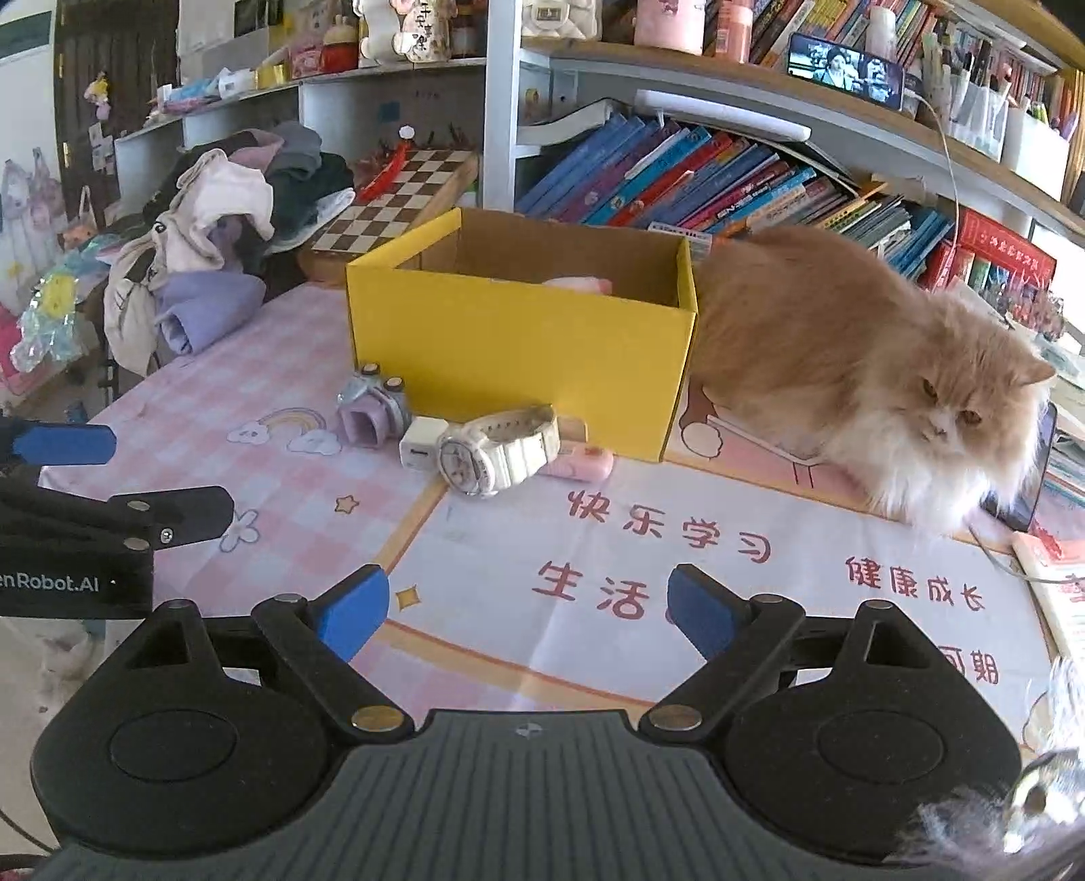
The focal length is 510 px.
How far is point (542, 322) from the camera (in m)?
0.310
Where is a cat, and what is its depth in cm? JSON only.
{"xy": [875, 374], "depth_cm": 32.8}
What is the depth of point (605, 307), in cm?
29.3
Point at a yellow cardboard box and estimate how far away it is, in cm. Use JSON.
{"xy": [454, 310], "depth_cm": 32.1}
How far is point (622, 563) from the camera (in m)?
0.284
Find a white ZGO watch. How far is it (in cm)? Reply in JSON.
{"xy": [491, 454], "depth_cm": 29.0}
